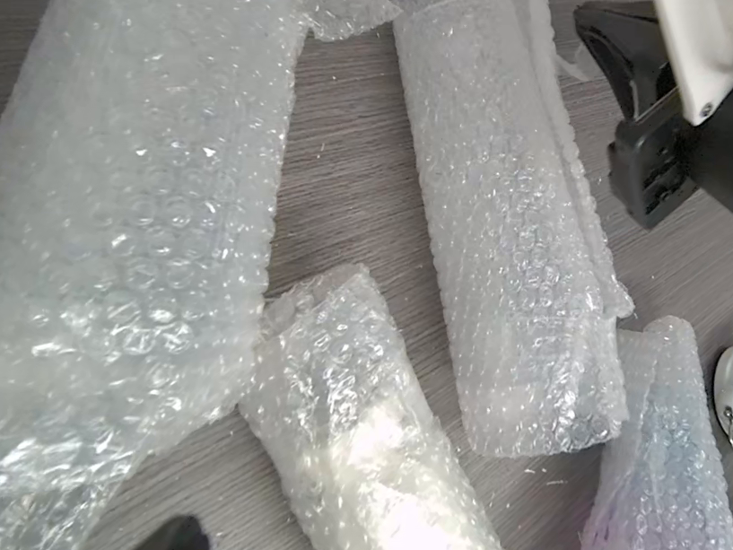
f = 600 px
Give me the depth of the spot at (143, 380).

roughly 19.4 cm

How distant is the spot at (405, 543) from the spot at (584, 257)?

roughly 15.8 cm

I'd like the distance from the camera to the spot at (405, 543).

roughly 27.3 cm

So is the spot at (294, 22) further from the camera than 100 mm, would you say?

yes

